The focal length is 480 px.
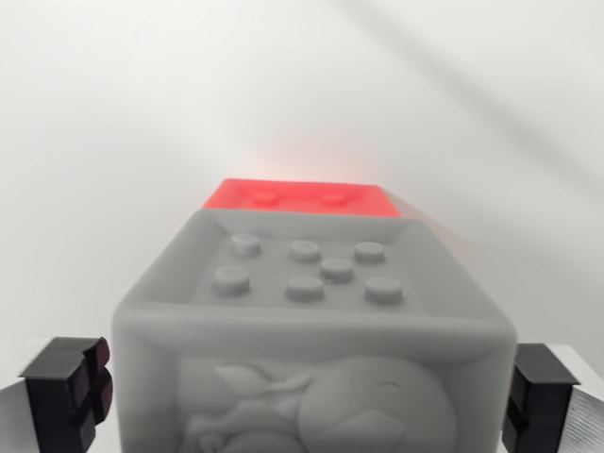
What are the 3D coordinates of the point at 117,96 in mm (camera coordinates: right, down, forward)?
(-61, -42, 153)

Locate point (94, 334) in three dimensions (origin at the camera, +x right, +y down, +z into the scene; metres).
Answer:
(-0.079, 0.039, 0.177)

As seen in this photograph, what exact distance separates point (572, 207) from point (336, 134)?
0.277ft

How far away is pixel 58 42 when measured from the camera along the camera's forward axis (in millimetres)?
148

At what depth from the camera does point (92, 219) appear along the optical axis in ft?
0.540

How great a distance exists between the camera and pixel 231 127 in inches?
6.14

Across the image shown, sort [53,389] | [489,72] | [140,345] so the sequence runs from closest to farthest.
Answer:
1. [140,345]
2. [53,389]
3. [489,72]

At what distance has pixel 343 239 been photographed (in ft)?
0.326

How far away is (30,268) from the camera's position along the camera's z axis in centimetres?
17.0

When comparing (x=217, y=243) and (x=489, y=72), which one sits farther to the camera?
(x=489, y=72)

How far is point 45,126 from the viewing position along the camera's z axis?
156 mm

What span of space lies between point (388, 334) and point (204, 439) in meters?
0.031

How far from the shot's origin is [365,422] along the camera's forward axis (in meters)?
0.069

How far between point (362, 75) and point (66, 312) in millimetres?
133

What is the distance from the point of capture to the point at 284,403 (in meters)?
0.069

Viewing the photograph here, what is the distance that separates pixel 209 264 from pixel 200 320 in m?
0.017

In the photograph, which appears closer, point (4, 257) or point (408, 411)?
point (408, 411)

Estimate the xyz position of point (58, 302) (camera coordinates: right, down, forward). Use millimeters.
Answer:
(-90, 27, 173)

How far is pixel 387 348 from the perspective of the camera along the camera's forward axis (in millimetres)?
68

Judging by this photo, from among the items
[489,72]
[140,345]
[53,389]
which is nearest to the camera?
[140,345]

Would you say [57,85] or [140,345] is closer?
[140,345]

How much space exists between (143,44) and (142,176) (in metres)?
0.041

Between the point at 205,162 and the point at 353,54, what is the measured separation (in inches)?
2.32
